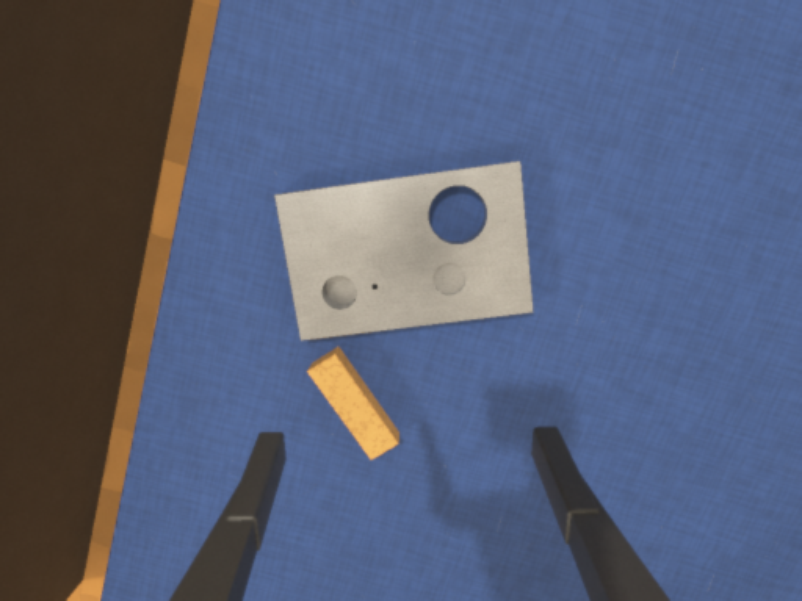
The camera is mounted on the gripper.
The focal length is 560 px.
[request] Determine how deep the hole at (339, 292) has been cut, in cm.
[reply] 1.8
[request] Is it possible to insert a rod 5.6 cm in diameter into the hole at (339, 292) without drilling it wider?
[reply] No
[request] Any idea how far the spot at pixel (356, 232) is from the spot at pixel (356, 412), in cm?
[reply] 14.0
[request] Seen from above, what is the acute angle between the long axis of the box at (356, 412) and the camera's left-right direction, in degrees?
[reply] 57
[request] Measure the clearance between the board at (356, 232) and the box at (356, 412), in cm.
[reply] 1.3
